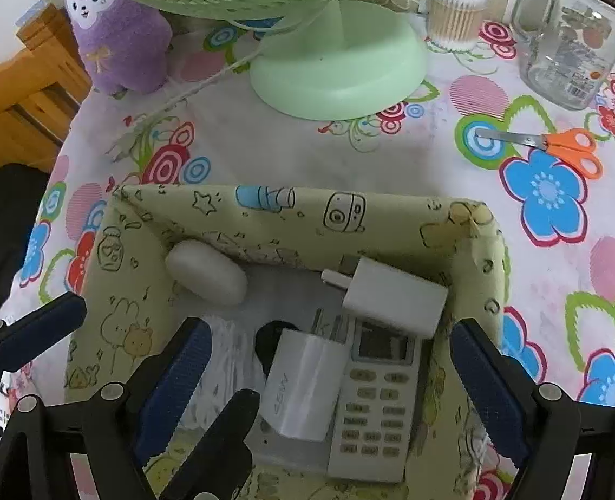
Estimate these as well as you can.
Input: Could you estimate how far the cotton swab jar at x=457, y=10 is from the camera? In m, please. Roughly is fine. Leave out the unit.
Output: 0.22
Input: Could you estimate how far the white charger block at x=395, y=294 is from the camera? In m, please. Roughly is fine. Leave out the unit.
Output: 0.15
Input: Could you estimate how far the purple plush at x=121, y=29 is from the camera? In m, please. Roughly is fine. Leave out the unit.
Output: 0.25
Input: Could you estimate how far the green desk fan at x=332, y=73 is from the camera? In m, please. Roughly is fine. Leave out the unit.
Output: 0.26
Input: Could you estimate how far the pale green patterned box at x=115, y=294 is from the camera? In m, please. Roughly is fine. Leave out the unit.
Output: 0.16
